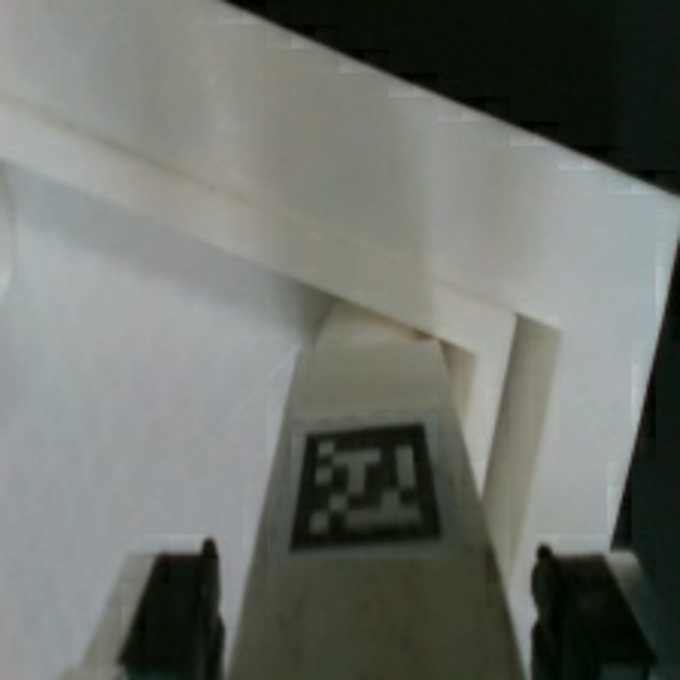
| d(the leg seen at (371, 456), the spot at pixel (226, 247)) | 0.045 metres |
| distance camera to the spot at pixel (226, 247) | 0.101 metres |
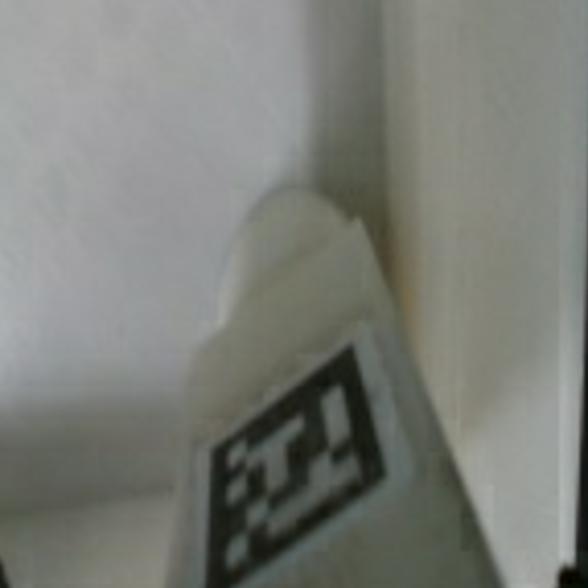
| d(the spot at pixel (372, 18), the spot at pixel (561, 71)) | 0.035 metres |
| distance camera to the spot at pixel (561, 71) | 0.104 metres |
